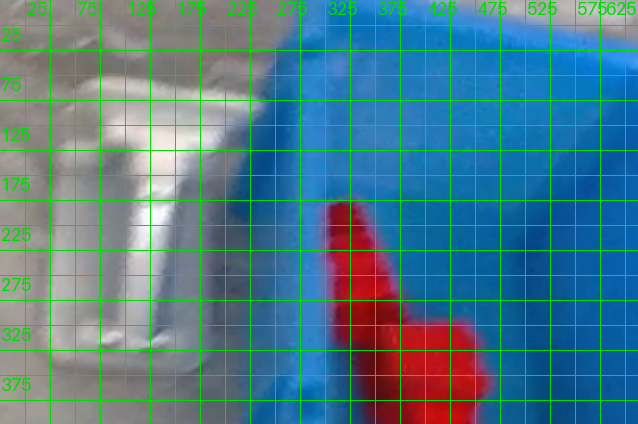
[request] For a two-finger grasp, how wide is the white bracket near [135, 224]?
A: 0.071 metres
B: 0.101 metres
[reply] A
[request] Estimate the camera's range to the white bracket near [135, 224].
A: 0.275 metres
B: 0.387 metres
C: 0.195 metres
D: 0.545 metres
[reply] B
